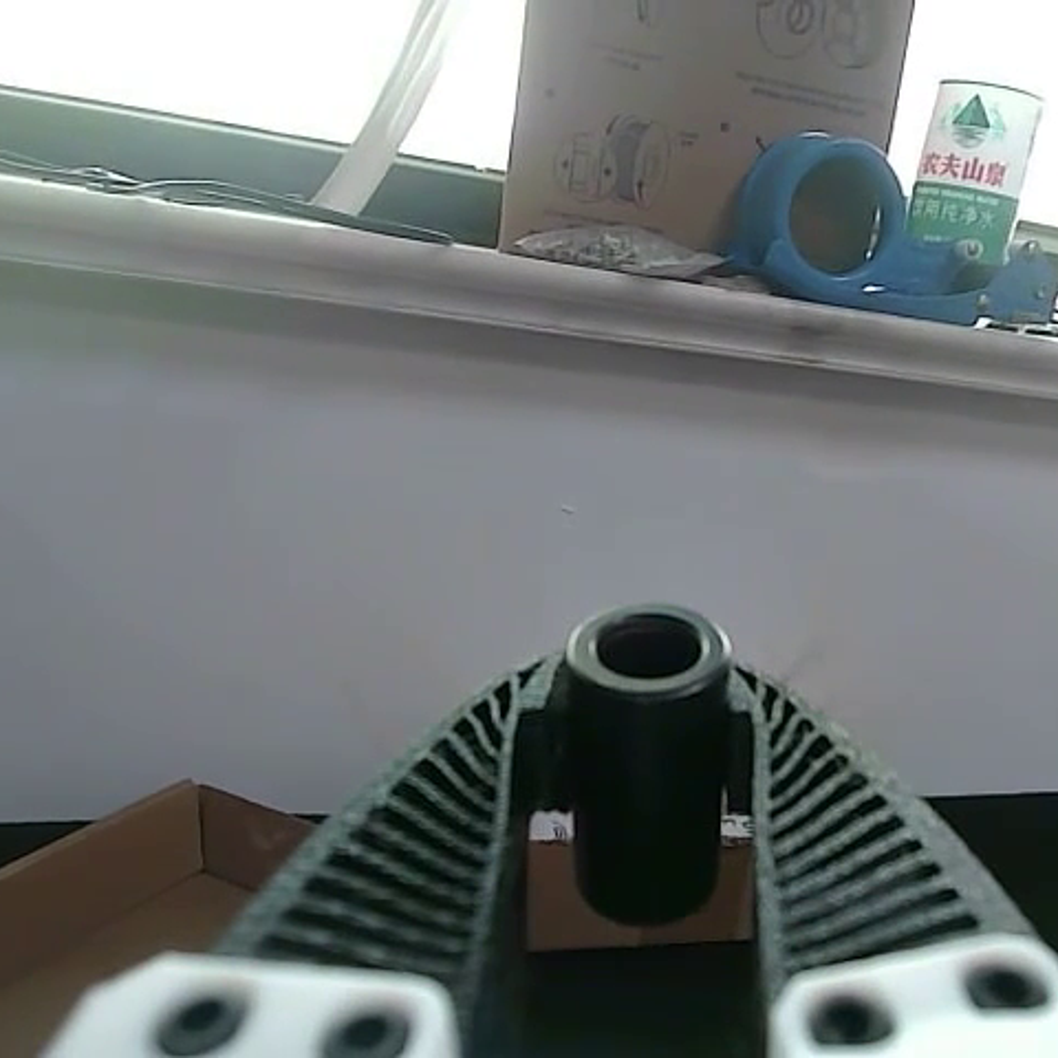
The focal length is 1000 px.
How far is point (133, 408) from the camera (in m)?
0.424
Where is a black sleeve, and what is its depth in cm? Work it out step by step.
Position in the image: (646, 818)
Edges: (640, 925), (649, 605)
Span in the image = √((649 − 640)² + (925 − 605)²) = 320 px
Physical span ≈ 4.2 cm
Depth = focal length × physical span / span in the image = 1000 × 4.2 / 320 = 13.1 cm
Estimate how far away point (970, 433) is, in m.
0.549
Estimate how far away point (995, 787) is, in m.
0.620
